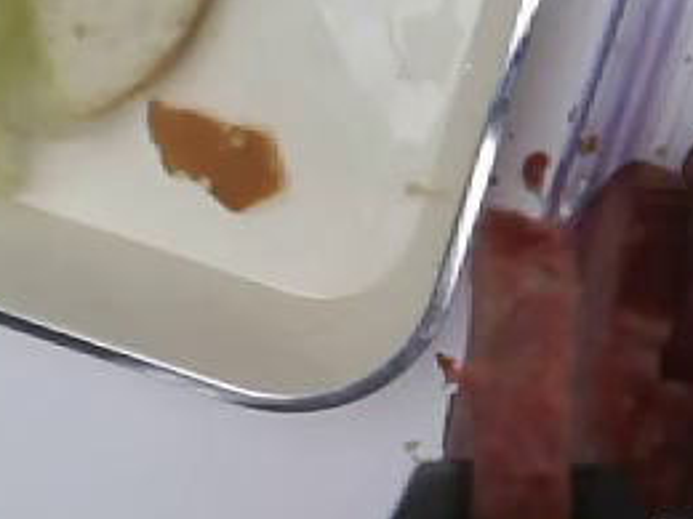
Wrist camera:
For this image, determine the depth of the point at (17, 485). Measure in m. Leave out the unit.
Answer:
0.267
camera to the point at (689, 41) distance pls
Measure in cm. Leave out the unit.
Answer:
20.4
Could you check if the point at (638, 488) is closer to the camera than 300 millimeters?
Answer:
yep
